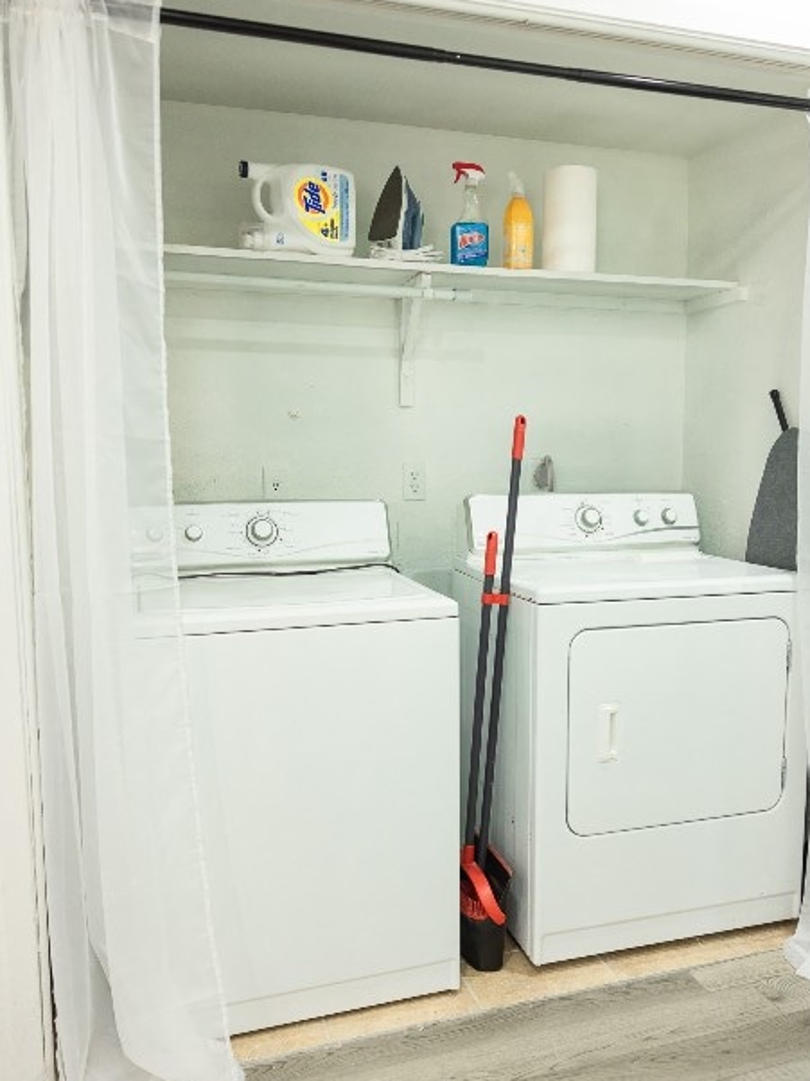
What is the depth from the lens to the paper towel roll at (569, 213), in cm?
251.4
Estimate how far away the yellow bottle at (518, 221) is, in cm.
249.2
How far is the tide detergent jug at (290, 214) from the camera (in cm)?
219.5
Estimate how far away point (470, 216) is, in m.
2.432
